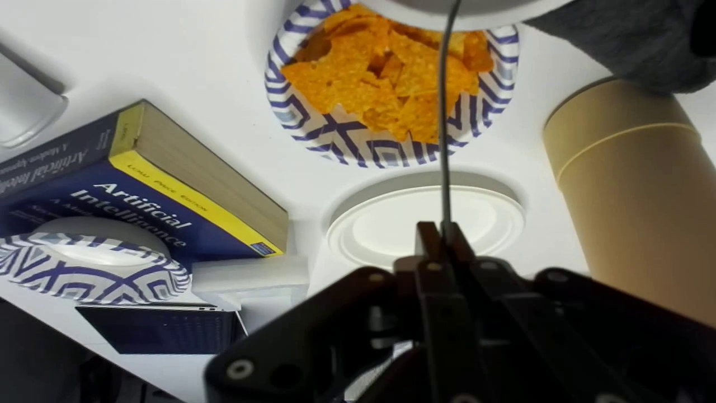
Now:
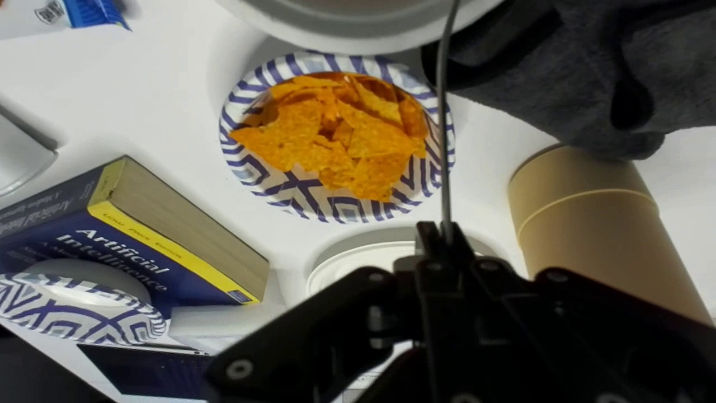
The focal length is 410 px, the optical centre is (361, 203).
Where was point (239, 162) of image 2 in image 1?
[283, 103]
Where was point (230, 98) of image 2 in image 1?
[286, 27]
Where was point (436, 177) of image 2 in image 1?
[489, 115]
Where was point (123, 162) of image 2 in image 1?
[142, 107]
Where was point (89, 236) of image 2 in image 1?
[108, 191]
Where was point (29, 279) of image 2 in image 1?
[47, 239]
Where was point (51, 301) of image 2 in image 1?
[61, 263]
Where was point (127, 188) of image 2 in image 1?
[151, 136]
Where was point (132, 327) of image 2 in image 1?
[150, 285]
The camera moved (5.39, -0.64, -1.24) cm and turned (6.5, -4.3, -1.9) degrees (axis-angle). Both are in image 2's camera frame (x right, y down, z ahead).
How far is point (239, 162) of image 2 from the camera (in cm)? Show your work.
Same point in image 1: (283, 103)
Lens distortion: small
Corrected for the turn = (283, 103) rotated by (-6.5, 4.3, 1.9) degrees = (318, 150)
Disparity in x = 318 - 239 = 79 px
Pixels from centre = 318 - 361 = -43 px
Depth = (focal length * move right - pixels from centre * move ahead) / disparity = (410 * 5.39 - (-43) * (-1.24)) / 79 = (2209.9 - 53.32) / 79 = 2156.58 / 79 = 27.3 cm
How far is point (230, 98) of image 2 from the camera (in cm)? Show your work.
Same point in image 1: (286, 27)
Lens distortion: small
Corrected for the turn = (286, 27) rotated by (-6.5, 4.3, 1.9) degrees = (325, 79)
Disparity in x = 325 - 230 = 95 px
Pixels from centre = 325 - 361 = -36 px
Depth = (focal length * move right - pixels from centre * move ahead) / disparity = (410 * 5.39 - (-36) * (-1.24)) / 95 = (2209.9 - 44.64) / 95 = 2165.26 / 95 = 22.8 cm
